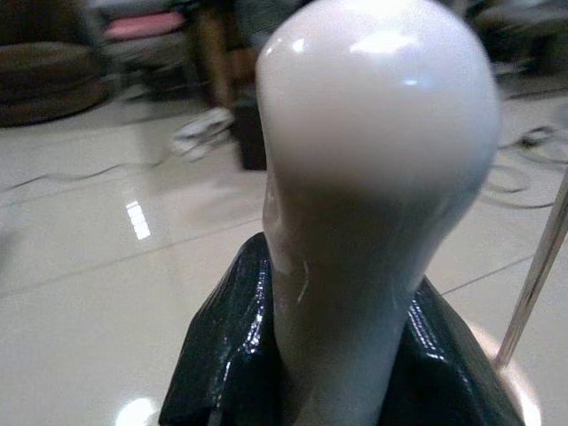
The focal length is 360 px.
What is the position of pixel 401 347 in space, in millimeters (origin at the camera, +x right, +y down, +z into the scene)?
(19, 21, 57)

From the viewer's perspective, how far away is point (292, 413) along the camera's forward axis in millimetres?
62

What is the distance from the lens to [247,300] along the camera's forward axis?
61 millimetres

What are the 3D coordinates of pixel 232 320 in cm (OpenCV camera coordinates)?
(-0.8, 1.7, 5.8)

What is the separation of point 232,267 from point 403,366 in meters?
0.034

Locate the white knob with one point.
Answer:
(376, 133)

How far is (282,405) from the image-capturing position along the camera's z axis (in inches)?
2.46

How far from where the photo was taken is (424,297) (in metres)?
0.063

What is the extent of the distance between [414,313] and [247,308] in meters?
0.028

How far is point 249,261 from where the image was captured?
0.068m

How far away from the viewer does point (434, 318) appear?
6.0cm

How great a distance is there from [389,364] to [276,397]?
1.9 cm

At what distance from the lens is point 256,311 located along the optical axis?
0.059 metres

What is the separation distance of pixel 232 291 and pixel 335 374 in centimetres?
2.2

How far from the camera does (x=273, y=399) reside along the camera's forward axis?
59mm
